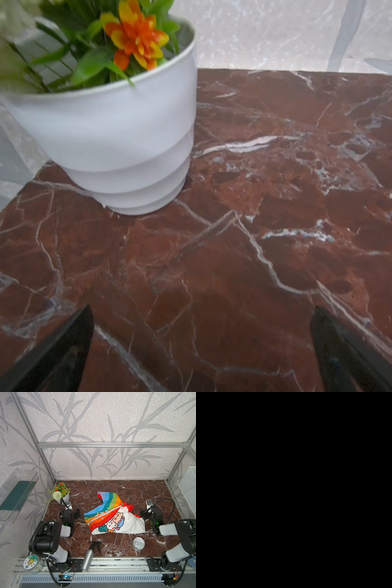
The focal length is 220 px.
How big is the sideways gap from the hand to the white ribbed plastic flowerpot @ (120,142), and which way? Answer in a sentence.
Seen from the wrist camera, the white ribbed plastic flowerpot @ (120,142) is offset from the fingertips by 4.3 cm to the left.
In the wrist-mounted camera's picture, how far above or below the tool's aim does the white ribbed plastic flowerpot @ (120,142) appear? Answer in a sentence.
The vertical component of the white ribbed plastic flowerpot @ (120,142)'s offset from the gripper axis, in the wrist image, is 5.7 cm up.
